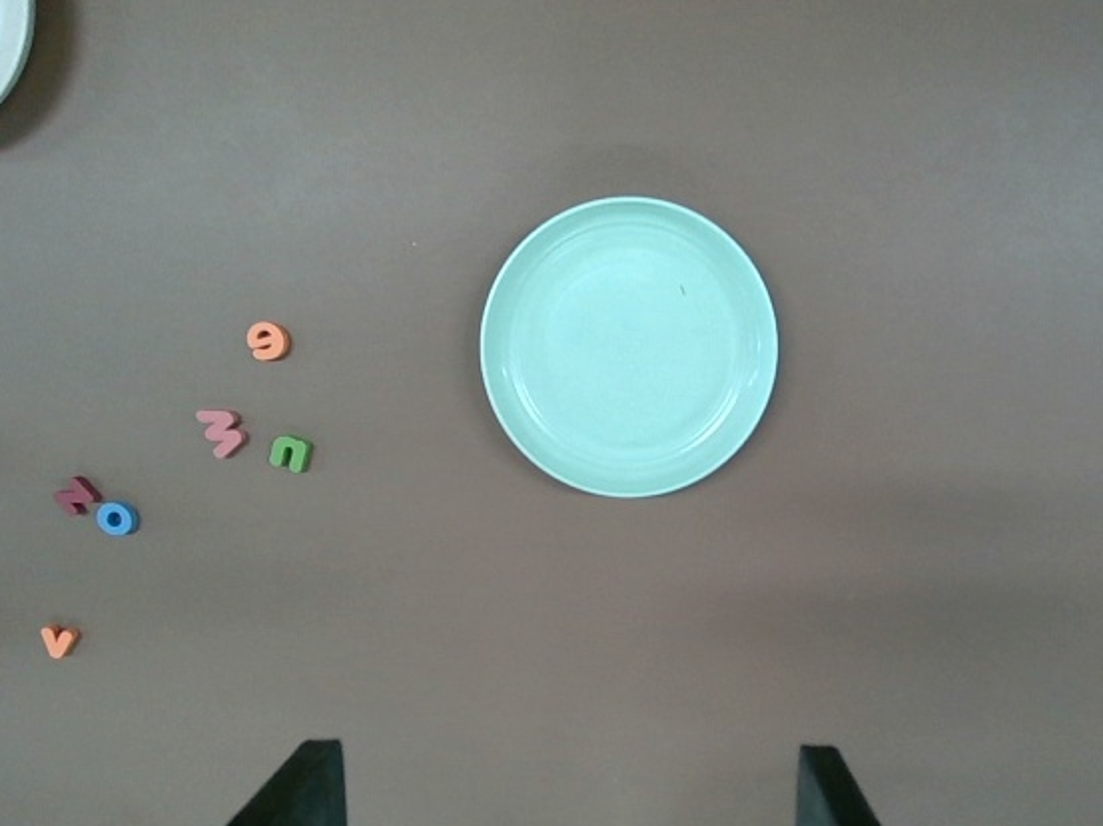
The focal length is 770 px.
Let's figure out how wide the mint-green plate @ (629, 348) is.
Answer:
Best guess: 20.0 centimetres.
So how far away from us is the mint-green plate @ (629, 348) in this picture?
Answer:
About 53.6 centimetres.
